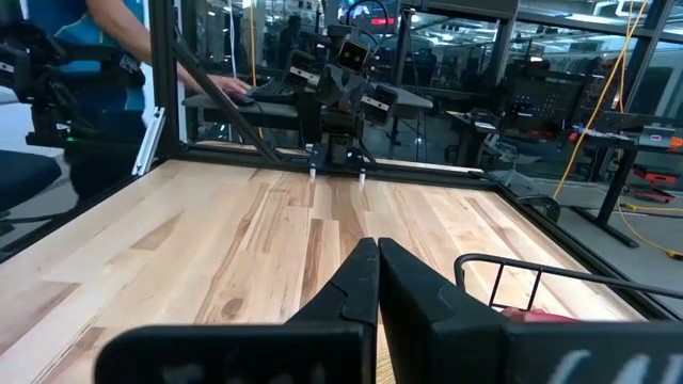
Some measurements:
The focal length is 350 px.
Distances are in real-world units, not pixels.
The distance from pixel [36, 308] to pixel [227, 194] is 31.0 centimeters.
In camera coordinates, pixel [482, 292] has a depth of 41.7 centimeters.
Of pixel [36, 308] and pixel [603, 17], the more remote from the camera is pixel [603, 17].
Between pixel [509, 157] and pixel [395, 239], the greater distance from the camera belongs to pixel [509, 157].
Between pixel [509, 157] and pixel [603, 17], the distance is 146.5 centimeters.
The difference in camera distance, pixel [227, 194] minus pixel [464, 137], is -211.9 centimeters.
